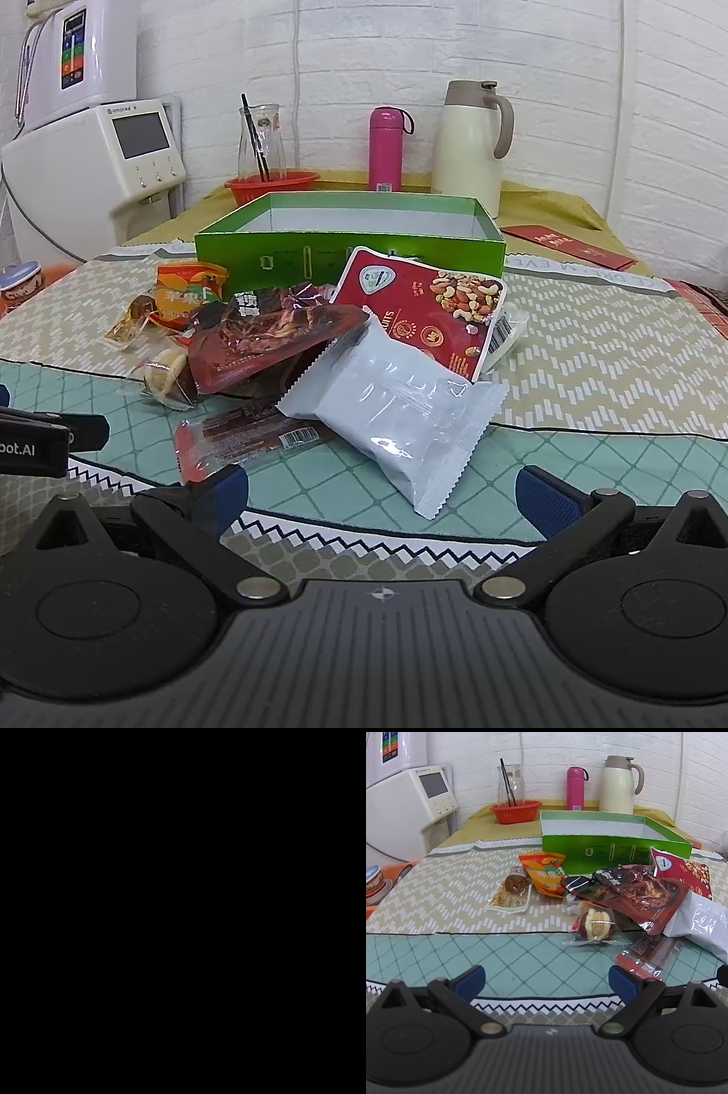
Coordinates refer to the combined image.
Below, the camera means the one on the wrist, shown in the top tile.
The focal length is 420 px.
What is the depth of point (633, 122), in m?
0.638
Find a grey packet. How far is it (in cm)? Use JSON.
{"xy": [398, 414], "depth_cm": 20.1}
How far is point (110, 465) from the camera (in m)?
0.200
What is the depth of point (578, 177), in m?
0.733
